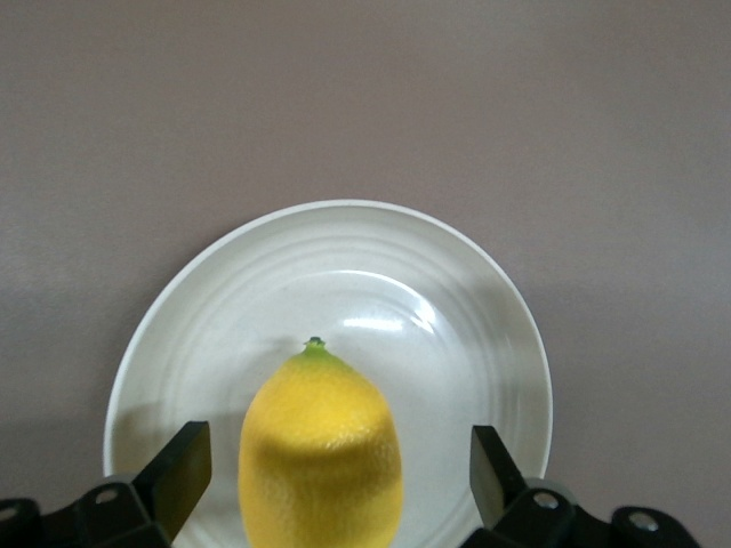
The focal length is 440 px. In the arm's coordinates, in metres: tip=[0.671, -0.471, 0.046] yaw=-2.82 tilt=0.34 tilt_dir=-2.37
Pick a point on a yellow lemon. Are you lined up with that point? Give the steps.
Yellow lemon: pixel (319, 424)
Where the gripper would land: (341, 446)
Gap right in the picture ≈ -0.010 m
Gap up in the picture ≈ 0.011 m
Picture right, in the arm's axes = (cos(yaw), sin(yaw)) = (cos(-2.82), sin(-2.82)) = (-0.949, -0.316)
Picture up, in the arm's axes = (-sin(yaw), cos(yaw)) = (0.316, -0.949)
Move = gap right × picture right + gap up × picture up = -0.010 × (-0.949, -0.316) + 0.011 × (0.316, -0.949) = (0.013, -0.007) m
New position = tip + move = (0.671, -0.471) + (0.013, -0.007) = (0.684, -0.478) m
Length of the move = √(0.013² + (-0.007)²) = 0.015 m
Lined up (within 0.02 m)? 0.015 < 0.02, so yes
